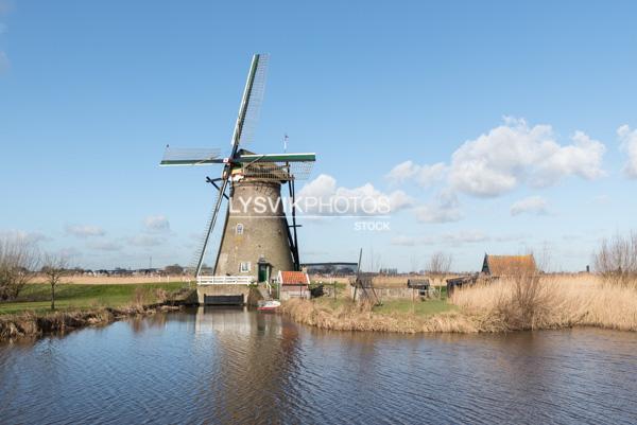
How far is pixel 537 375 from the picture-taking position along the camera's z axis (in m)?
12.9

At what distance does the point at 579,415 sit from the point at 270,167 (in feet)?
88.0

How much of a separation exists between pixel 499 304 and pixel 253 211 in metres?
18.1

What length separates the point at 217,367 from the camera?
14.2m

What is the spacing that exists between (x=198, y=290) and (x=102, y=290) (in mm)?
8460

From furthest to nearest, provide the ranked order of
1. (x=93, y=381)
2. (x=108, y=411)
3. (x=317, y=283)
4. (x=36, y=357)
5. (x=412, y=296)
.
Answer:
(x=317, y=283)
(x=412, y=296)
(x=36, y=357)
(x=93, y=381)
(x=108, y=411)

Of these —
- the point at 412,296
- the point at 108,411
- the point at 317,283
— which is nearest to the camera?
the point at 108,411

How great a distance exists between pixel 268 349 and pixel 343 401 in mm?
6191

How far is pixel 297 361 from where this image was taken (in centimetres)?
1468

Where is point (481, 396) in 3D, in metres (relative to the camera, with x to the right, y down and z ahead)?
(3.45, 3.91, 11.08)

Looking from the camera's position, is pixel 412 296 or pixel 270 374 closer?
pixel 270 374

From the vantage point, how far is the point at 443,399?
36.0 ft

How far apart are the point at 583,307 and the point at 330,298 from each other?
12.6 metres

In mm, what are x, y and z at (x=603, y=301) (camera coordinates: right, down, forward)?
(12104, 3787, 22219)

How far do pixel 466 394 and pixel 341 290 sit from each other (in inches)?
893

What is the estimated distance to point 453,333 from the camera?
19.4m

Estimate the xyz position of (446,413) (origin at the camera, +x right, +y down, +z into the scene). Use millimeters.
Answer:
(2443, 3852, 9992)

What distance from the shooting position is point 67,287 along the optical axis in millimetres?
36594

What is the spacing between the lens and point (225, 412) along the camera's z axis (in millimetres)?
9984

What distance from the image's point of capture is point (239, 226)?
112 feet

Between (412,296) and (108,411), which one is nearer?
(108,411)

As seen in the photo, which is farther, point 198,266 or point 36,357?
point 198,266

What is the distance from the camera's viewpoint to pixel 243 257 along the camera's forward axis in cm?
3394
